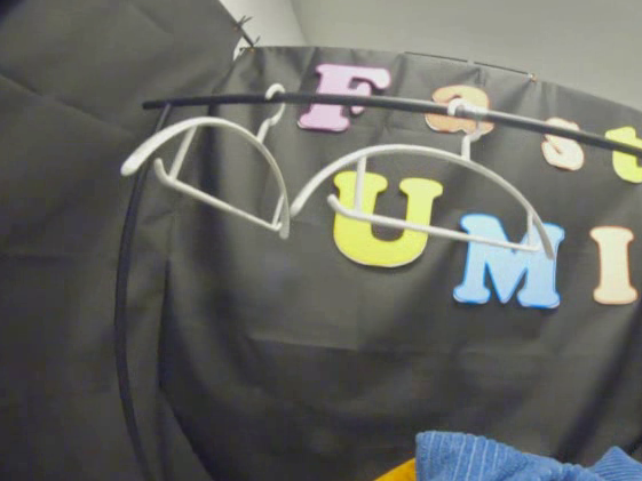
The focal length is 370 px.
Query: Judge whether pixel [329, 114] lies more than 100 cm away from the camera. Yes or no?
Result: Yes
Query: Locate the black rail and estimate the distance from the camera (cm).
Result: [573, 136], 39.3 cm
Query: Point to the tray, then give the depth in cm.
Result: Not found
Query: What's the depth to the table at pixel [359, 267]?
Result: Table not found
